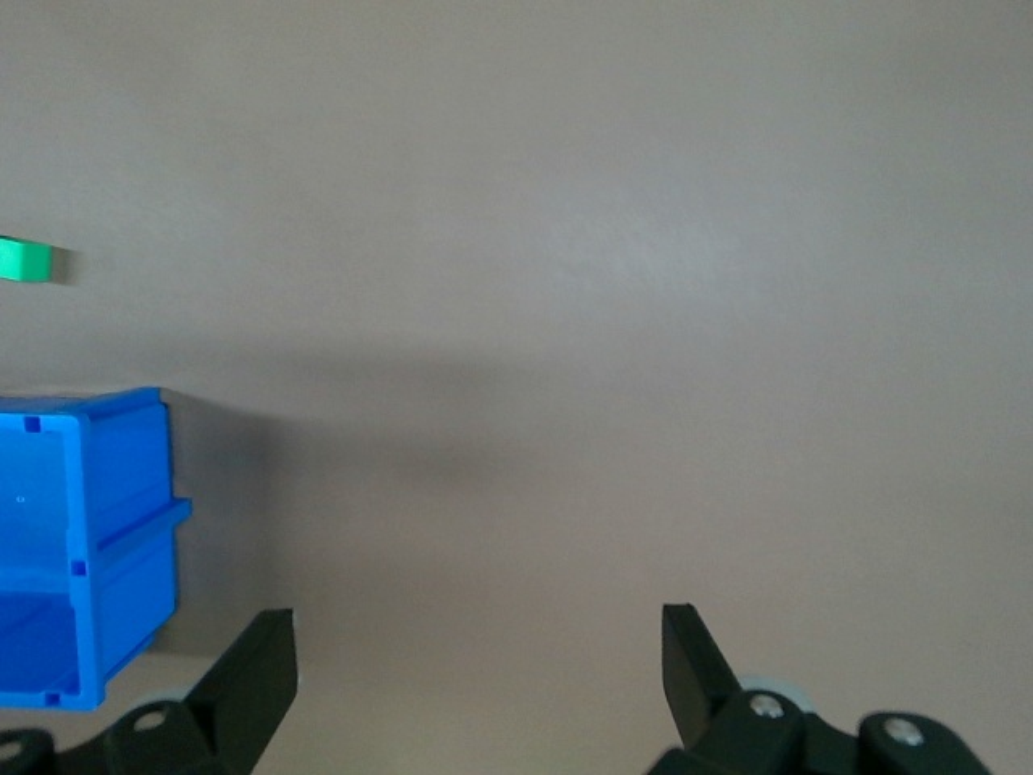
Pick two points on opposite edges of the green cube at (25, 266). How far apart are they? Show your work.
True size ≈ 3.7 cm
Edge pixels: (25, 241), (25, 281)
Size in the image = 281 - 241 = 40 px
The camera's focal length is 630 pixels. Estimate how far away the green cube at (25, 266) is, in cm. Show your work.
Depth = focal length * true size / size in the image = 630 * 3.7 / 40 = 58.3 cm
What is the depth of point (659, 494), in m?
0.617
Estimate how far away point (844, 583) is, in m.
0.622
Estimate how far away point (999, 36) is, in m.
0.539
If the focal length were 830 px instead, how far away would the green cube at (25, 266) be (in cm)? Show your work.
Depth = focal length * true size / size in the image = 830 * 3.7 / 40 = 76.8 cm
